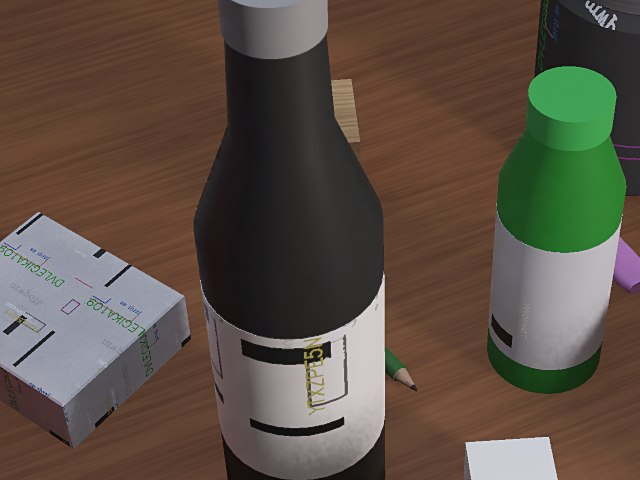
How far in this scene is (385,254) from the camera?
643mm

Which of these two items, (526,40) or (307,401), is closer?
(307,401)

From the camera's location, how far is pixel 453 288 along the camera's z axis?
0.63m

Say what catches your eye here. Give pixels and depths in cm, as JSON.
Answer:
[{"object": "bottle", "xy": [291, 260], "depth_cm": 43.8}]

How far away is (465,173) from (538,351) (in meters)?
0.13

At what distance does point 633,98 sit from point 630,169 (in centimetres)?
4.0

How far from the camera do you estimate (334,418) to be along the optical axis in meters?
0.49

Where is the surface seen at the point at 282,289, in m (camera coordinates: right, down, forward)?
(-0.011, 0.015, 0.442)

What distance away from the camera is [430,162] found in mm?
683

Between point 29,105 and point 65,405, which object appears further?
point 29,105

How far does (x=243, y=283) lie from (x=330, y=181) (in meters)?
0.04

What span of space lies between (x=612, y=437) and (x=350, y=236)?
0.18 m

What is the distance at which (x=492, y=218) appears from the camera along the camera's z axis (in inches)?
25.82

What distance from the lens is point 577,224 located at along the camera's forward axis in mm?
518

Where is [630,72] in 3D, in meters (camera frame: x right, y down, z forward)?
(0.128, -0.069, 0.606)

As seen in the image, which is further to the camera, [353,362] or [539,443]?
[539,443]

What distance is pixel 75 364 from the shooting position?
0.57 metres

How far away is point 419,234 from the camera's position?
0.65m
